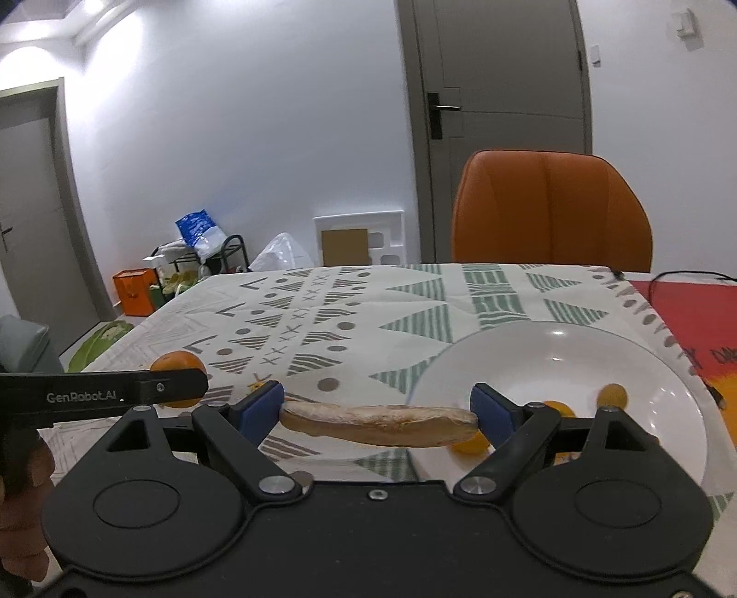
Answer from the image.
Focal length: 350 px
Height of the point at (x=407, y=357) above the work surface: 0.0 cm.
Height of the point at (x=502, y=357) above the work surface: 2.3 cm.
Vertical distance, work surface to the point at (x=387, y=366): 0.0 cm.
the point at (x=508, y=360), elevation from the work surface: 2.1 cm.
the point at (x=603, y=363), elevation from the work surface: 2.1 cm.
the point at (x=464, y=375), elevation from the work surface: 2.4 cm.
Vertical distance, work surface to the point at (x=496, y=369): 1.8 cm.
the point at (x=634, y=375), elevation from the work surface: 2.3 cm.
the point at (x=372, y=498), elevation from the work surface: 13.8 cm.
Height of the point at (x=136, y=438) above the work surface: 13.6 cm.
